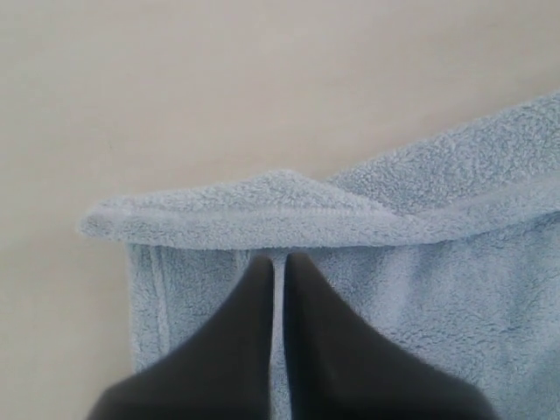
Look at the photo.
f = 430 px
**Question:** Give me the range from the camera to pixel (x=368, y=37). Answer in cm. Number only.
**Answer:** 27.6

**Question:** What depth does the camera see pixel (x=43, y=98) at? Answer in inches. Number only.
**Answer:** 12.3

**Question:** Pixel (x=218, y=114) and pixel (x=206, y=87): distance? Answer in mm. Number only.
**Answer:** 22

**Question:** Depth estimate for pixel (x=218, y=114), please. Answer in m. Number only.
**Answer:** 0.278

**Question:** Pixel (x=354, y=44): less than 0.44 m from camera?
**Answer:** Yep.

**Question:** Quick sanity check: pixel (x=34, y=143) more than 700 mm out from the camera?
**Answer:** Nope.

